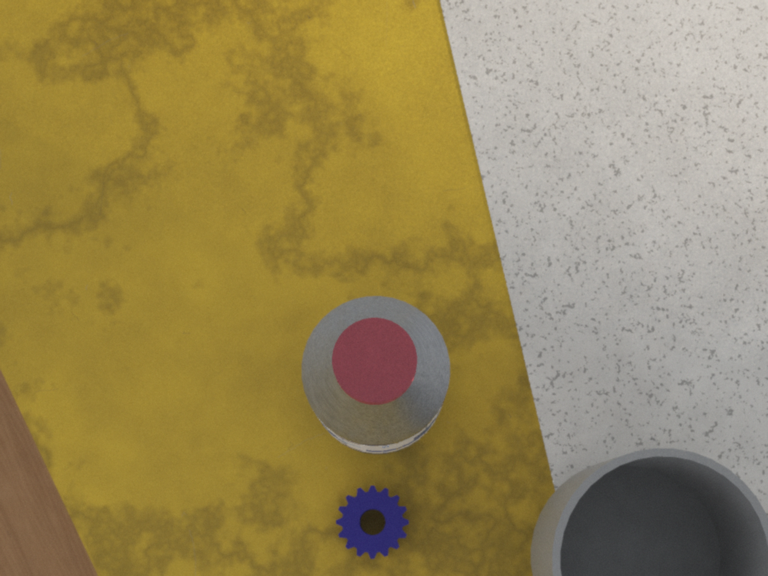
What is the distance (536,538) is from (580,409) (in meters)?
0.06

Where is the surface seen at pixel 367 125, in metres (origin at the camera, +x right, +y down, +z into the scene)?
(-0.007, -0.070, 0.830)

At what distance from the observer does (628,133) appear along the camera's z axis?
2.716 ft

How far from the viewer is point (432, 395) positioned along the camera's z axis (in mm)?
711

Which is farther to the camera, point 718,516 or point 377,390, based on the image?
point 718,516

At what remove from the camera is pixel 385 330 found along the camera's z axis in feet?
2.23

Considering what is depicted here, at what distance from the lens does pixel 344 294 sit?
0.82 m

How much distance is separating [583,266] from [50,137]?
0.772 feet

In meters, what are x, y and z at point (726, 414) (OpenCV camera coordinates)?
(0.144, 0.053, 0.813)

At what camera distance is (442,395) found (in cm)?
71.8

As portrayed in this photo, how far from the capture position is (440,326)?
2.688 feet

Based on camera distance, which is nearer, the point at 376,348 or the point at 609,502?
the point at 376,348

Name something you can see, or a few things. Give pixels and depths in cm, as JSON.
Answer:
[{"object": "bottle", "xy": [376, 374], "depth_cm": 67.8}]

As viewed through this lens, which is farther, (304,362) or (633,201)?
(633,201)

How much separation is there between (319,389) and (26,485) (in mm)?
954

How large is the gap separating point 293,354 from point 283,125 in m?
0.10

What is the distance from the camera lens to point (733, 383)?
81.4cm

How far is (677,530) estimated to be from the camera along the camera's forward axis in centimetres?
80.3
